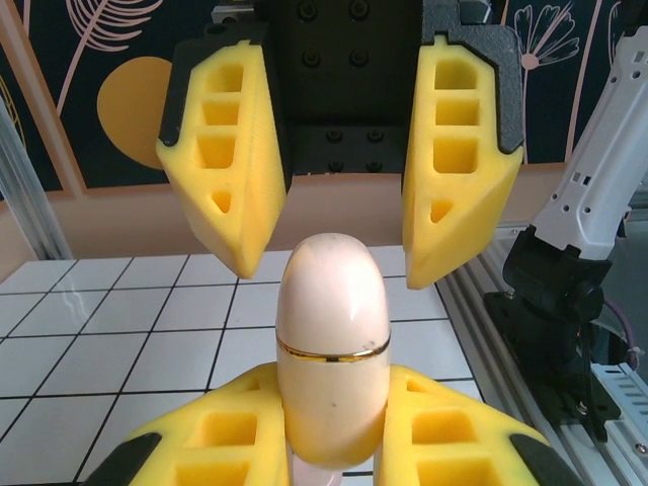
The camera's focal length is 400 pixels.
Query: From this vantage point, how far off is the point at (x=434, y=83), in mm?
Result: Estimated at 108 millimeters.
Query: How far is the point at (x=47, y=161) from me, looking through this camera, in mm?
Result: Looks like 682 millimeters.
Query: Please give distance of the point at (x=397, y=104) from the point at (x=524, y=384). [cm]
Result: approx 40.2 centimeters
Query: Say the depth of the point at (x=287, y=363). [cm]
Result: 7.1 centimeters.
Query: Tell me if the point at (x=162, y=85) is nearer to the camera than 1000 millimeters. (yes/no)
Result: yes
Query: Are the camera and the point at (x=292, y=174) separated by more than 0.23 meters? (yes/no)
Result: no
